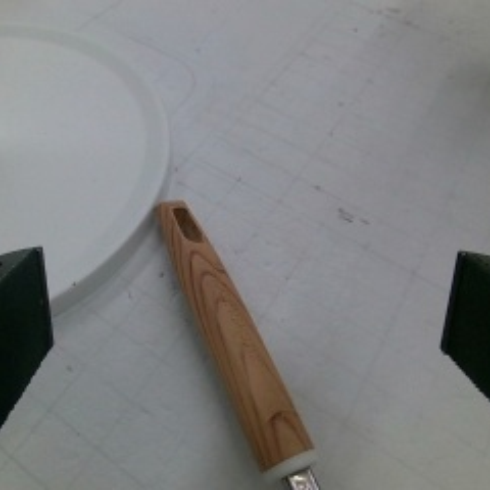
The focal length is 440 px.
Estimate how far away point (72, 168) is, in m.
0.216
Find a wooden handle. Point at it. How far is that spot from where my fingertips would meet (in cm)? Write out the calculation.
Where the fingertips would meet: pixel (240, 274), depth ~ 11.4 cm
Wooden handle: pixel (272, 425), depth ~ 14.5 cm
Forward = object depth - fingertip depth = 14.5 - 11.4 = 3.1 cm
Right of the fingertips ~ 1.3 cm
Down from the fingertips ~ 5.2 cm
Straight-line distance = sqrt(forward**2 + right**2 + down**2) = sqrt(3.1**2 + 1.3**2 + 5.2**2) = 6.2 cm
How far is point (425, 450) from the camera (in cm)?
16.3
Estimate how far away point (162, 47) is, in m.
0.287
